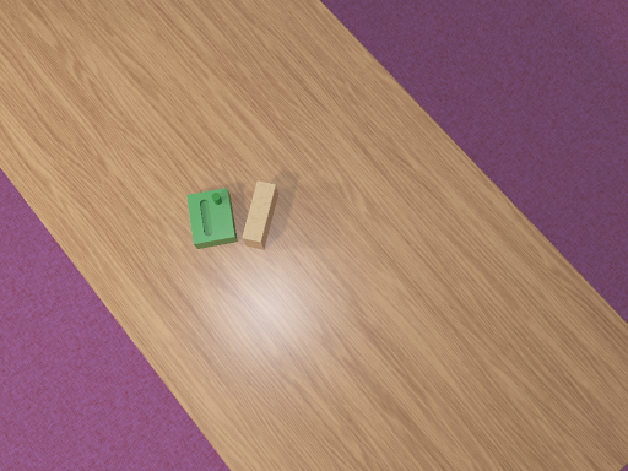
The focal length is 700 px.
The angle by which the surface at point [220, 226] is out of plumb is 90°.
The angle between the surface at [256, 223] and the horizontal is 1°.
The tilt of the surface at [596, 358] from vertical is 90°.
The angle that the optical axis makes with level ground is 76°.
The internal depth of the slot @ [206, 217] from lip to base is 0.9 cm.
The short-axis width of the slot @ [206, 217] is 1.2 cm.
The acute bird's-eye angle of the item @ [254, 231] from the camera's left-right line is 77°.
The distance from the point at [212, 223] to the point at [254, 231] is 6.7 cm.
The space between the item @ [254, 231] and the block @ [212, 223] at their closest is 1.3 cm.
